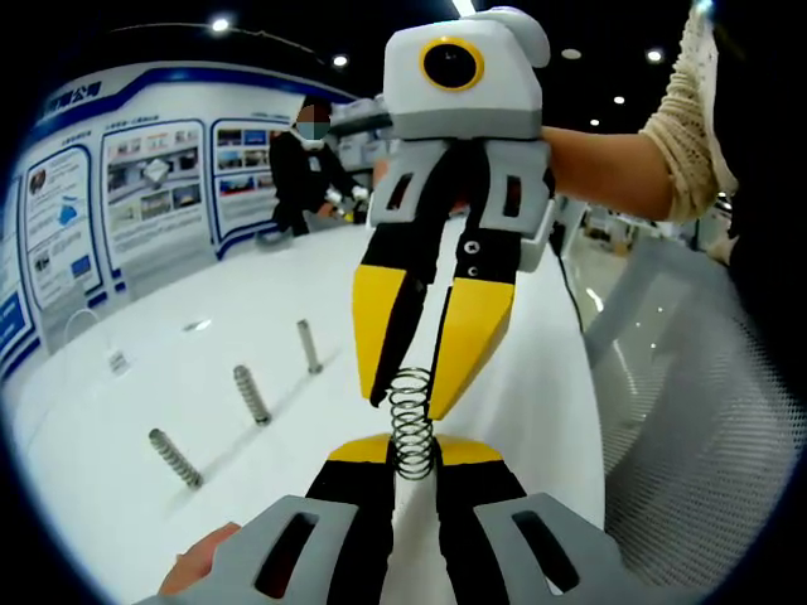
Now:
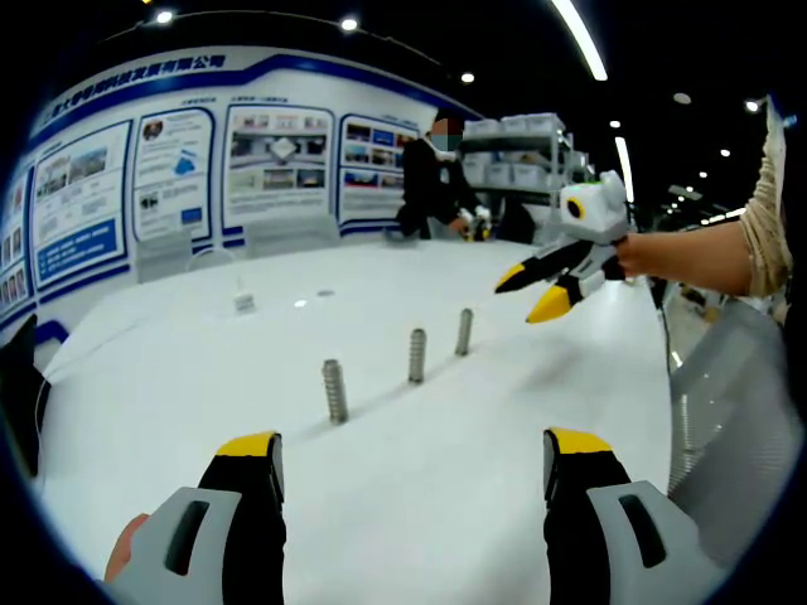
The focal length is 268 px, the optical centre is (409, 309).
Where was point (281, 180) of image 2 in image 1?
[158, 205]
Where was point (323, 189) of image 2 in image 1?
[200, 205]
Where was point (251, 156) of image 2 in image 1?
[127, 187]
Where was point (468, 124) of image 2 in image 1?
[340, 107]
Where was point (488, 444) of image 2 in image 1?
hidden
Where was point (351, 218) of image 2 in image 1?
[232, 228]
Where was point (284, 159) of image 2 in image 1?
[158, 182]
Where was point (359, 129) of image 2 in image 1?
[230, 133]
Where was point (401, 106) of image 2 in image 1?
[272, 101]
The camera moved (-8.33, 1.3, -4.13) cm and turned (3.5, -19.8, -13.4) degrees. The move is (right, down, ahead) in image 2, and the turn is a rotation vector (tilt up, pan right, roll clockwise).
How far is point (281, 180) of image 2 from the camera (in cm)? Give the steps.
Same point in image 1: (158, 205)
Lens distortion: too large to triangulate
Estimated depth ≈ 178.7 cm
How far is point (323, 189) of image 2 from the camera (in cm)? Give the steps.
Same point in image 1: (200, 205)
Lens distortion: too large to triangulate
Estimated depth ≈ 205.6 cm
